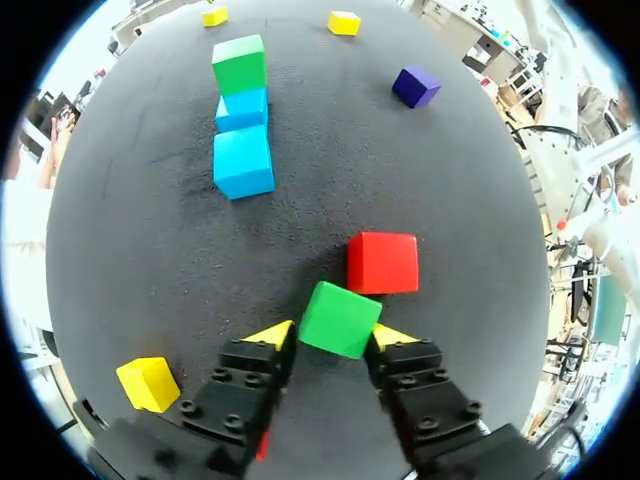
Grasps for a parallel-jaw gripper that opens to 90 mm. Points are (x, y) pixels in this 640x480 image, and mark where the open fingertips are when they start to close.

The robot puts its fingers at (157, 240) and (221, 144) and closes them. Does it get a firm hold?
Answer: No

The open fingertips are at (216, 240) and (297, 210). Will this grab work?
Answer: No

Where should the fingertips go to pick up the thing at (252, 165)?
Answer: [[208, 179], [289, 162]]

